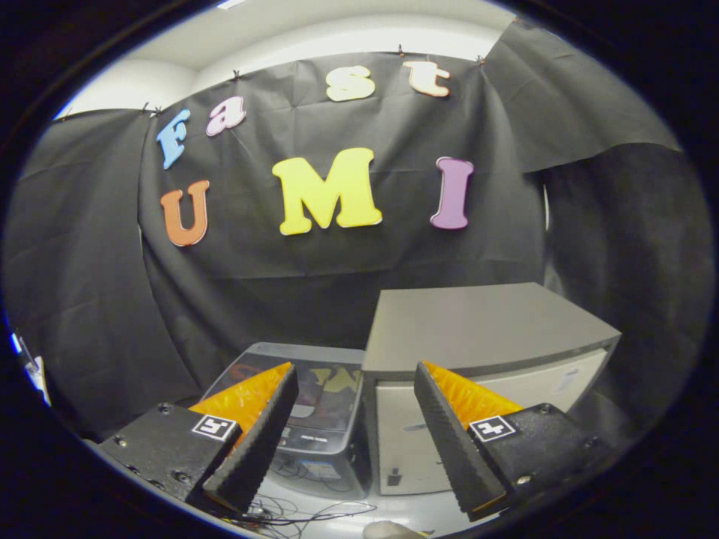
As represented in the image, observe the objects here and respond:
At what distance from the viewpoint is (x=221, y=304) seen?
37.18 inches

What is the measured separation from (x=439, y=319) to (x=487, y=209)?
61.9cm

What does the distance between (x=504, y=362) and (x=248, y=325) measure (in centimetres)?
101.0

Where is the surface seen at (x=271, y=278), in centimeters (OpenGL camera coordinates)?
(-34.0, -4.1, -89.2)

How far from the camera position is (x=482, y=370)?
0.700 ft

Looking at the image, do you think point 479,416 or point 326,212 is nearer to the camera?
point 479,416

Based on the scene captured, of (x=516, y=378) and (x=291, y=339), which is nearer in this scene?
(x=516, y=378)

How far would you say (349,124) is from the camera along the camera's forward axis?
72.3cm

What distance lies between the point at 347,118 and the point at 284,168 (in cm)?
31.4

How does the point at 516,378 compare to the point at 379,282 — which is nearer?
the point at 516,378

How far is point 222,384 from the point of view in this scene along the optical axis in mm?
478

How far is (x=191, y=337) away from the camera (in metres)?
0.972

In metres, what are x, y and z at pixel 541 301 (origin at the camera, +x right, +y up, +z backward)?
(0.331, -0.066, -0.344)

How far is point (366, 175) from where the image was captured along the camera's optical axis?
0.764 meters

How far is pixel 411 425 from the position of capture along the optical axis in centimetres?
24.9

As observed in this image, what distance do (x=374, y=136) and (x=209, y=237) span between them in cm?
79.8

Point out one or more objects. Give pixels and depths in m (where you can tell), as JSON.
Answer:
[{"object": "grey box-like cabinet", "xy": [475, 336], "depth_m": 0.273}, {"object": "pale table", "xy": [416, 513]}, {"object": "small dark washing machine", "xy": [318, 419], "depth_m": 0.407}]

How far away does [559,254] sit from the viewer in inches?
24.40
